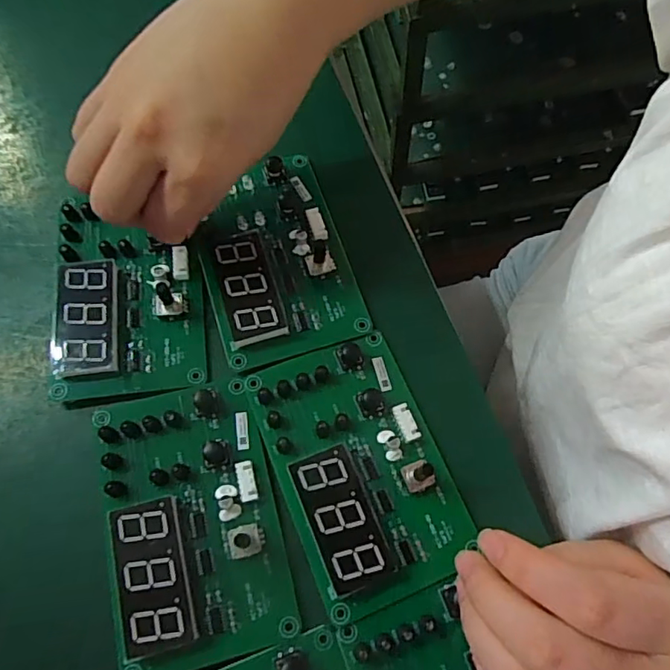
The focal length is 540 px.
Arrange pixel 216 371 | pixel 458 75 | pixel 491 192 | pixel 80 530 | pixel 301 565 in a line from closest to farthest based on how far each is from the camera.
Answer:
pixel 301 565 < pixel 216 371 < pixel 458 75 < pixel 80 530 < pixel 491 192

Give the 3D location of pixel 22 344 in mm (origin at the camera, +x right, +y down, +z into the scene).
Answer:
(-164, 5, 284)

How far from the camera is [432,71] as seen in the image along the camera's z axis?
638 mm

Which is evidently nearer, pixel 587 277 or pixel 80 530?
pixel 587 277

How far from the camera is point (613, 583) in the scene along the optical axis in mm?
178

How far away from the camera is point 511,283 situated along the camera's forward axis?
50.4 cm

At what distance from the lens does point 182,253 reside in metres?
0.29

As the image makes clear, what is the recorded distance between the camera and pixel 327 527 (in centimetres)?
24.0

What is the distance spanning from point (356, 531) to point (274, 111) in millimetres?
188

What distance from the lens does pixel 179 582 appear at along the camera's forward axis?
231 millimetres

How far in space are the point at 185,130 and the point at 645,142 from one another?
182mm

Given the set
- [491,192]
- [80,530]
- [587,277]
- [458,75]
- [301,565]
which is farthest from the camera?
[491,192]

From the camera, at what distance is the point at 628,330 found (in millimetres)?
201

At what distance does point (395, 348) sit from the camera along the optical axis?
0.32 metres

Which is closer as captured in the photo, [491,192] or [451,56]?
[451,56]

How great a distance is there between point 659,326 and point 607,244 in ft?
0.14

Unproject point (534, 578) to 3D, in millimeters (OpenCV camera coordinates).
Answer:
(69, 85, 188)

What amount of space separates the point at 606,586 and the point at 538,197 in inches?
30.77

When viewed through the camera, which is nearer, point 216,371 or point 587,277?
point 587,277

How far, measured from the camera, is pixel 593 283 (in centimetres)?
22.0

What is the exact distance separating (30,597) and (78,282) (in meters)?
0.54

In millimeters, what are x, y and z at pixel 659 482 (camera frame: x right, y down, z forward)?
(117, 53, 196)

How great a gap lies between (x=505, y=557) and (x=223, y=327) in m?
0.17
